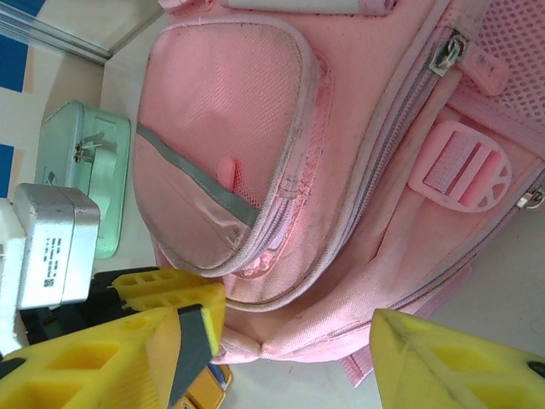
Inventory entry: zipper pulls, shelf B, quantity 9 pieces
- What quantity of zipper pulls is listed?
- The listed quantity is 9 pieces.
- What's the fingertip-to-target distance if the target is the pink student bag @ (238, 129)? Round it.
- Around 5 inches
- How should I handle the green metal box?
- Keep it level and its latch closed.
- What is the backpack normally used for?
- Carrying books and belongings.
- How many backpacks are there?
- There is one backpack.
